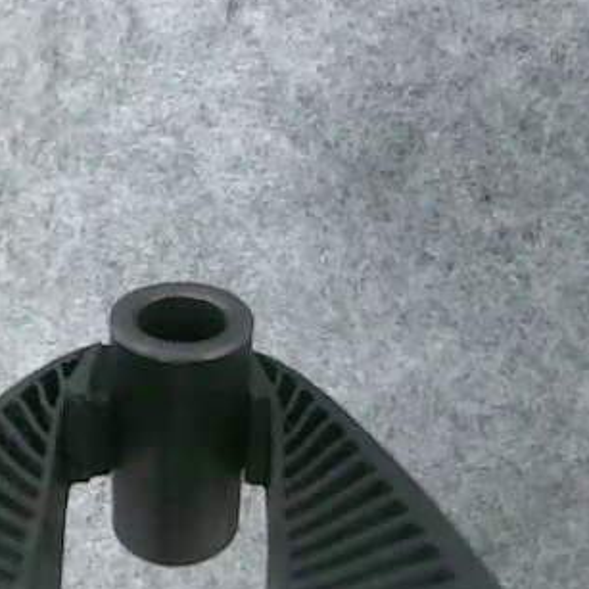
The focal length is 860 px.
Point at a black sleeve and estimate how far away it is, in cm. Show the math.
Pixel: (175, 447)
Edges: (159, 562), (183, 285)
Span in pixels = sqrt((183 - 159)^2 + (562 - 285)^2) = 278 px
Real span: about 4.2 cm
Depth = focal length * real span / span in pixels = 860 * 4.2 / 278 = 13.0 cm
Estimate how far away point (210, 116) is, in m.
0.23
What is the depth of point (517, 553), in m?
0.19
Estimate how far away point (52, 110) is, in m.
0.24
